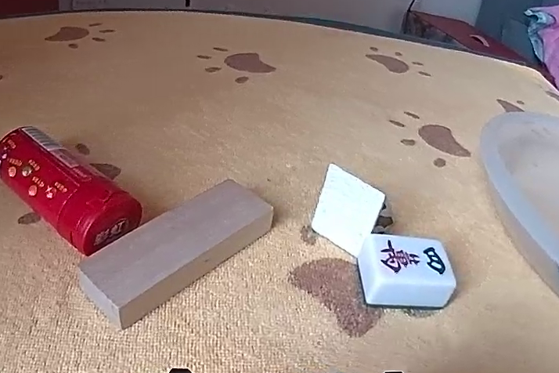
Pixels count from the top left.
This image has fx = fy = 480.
If the robot clears objects from left to right in the image, which does it pick first, the wooden block at pixel (176, 253) or the mahjong tile at pixel (405, 269)? Format: JSON
Answer: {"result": "the wooden block"}
If a curtain were drawn across the photo starting from the right edge, would the bowl at pixel (516, 132) be hidden before the centre is? Format: JSON
Answer: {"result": "yes"}
